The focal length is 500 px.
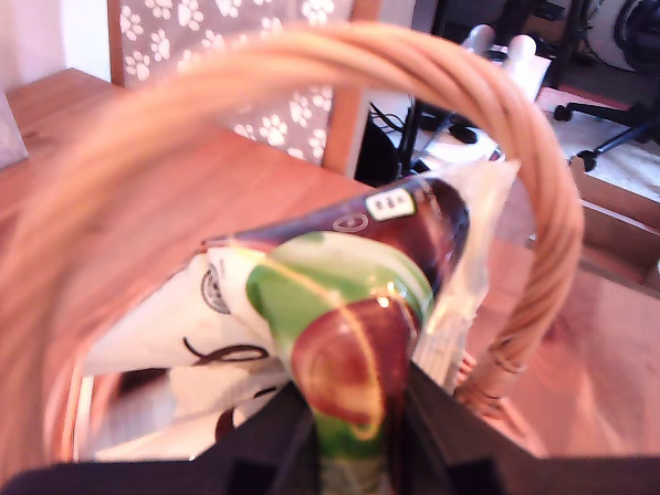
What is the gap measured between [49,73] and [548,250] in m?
0.656

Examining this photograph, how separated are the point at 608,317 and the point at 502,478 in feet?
1.338

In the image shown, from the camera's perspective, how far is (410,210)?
0.389 ft

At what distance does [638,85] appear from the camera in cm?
237.8

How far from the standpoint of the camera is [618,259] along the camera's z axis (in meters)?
1.553

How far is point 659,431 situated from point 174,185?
440mm

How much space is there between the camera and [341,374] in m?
0.097

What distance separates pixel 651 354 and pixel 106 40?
2.112 feet

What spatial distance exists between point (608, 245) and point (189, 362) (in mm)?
1690

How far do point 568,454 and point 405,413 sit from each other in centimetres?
27.4

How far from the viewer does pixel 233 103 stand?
0.100m

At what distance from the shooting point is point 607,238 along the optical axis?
1545mm

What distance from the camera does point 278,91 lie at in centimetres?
10.2

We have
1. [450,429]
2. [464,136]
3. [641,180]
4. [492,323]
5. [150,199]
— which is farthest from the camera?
[641,180]

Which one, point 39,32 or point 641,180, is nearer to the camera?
point 39,32

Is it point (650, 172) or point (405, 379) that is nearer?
point (405, 379)

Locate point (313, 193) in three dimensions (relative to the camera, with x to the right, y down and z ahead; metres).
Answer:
(-0.016, -0.053, 0.492)

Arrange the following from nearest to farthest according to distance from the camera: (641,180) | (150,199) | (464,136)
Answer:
(150,199) → (464,136) → (641,180)

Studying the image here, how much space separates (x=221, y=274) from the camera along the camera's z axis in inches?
4.72

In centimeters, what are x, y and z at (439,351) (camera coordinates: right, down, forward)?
(2.9, 2.8, 13.2)

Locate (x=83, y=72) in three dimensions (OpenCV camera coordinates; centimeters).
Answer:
(-30.4, -21.6, 63.1)

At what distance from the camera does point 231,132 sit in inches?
22.12

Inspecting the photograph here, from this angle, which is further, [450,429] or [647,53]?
[647,53]
